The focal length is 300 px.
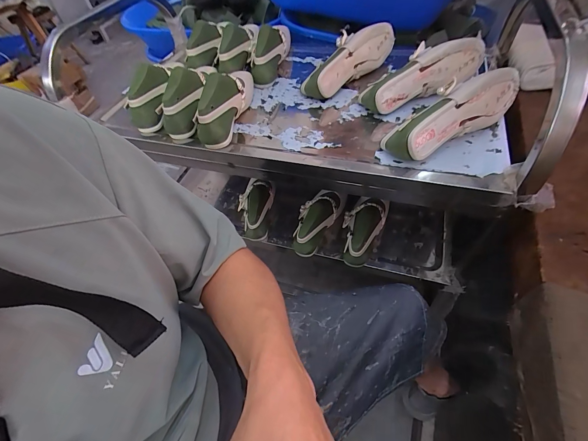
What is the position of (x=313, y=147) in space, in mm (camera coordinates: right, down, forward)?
(34, -127, 517)

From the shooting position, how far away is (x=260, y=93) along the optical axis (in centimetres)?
66.7

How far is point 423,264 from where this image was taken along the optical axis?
659 millimetres

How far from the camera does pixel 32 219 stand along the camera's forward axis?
17.0 cm

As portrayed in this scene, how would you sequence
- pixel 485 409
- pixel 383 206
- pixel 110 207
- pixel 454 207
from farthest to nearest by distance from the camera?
pixel 485 409
pixel 383 206
pixel 454 207
pixel 110 207

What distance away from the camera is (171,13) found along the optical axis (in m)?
0.833

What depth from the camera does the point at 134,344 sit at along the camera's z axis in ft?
0.642

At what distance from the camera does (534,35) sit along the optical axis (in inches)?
22.14

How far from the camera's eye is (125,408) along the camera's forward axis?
20.3cm

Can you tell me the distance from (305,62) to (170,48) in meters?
0.566

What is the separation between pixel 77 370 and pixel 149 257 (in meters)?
0.088

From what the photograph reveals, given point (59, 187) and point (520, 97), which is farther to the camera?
point (520, 97)

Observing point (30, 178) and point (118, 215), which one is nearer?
point (30, 178)

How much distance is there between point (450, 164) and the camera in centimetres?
45.1

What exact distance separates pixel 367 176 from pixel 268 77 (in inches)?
14.65

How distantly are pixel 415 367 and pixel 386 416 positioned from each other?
53.8 cm

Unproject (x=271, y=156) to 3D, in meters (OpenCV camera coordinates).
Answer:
(-0.039, -0.111, 0.509)

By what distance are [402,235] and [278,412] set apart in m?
0.622

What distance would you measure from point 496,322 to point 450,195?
2.564 ft

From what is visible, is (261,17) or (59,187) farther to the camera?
(261,17)

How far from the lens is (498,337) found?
937 mm

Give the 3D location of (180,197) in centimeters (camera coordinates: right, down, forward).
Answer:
(-10.6, -2.2, 27.7)

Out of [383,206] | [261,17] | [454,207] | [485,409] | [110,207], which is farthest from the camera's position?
[261,17]
